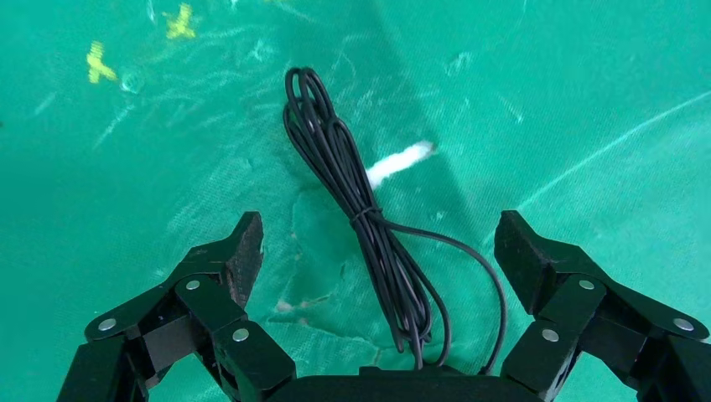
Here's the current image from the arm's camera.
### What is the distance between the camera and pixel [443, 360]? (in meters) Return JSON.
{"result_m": 0.19}

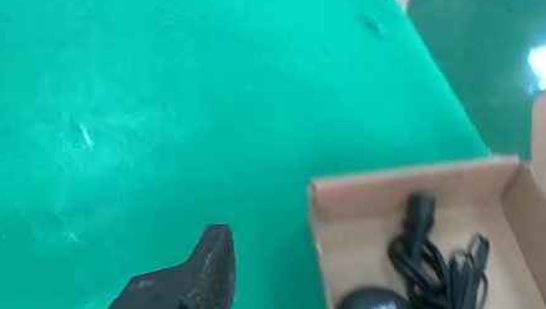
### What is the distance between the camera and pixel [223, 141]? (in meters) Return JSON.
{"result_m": 0.50}

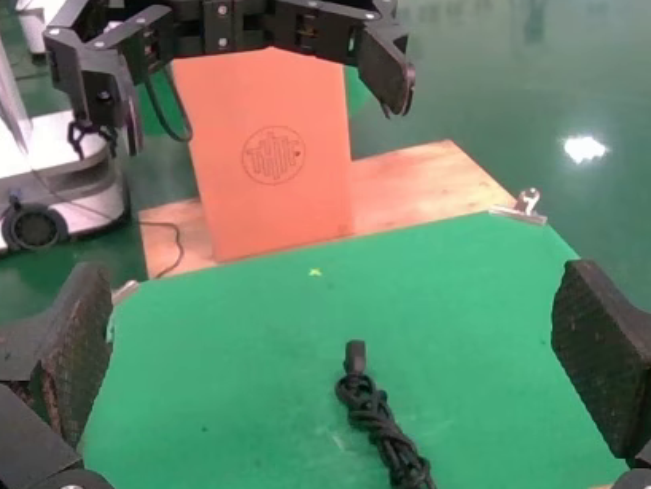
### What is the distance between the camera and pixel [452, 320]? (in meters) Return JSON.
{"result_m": 0.76}

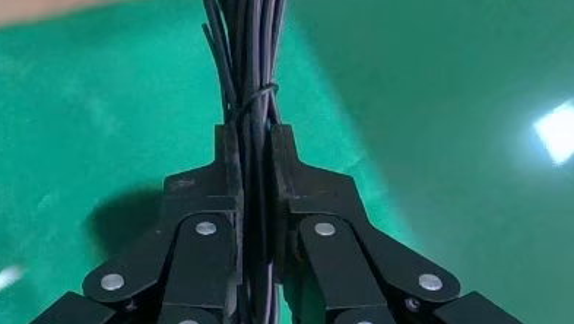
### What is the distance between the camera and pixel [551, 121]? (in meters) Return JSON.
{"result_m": 0.67}

